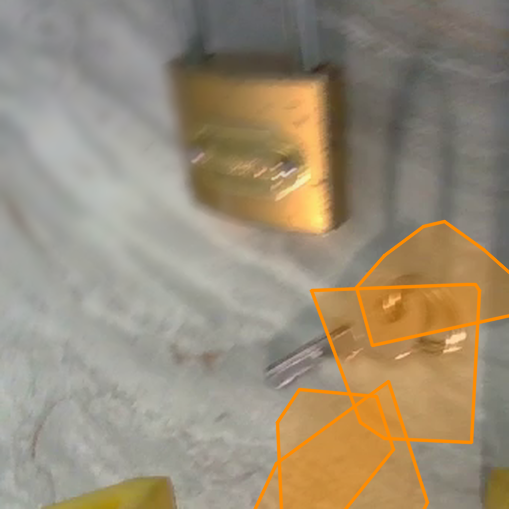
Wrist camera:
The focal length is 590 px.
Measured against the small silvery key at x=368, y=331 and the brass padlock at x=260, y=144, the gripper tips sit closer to the small silvery key.
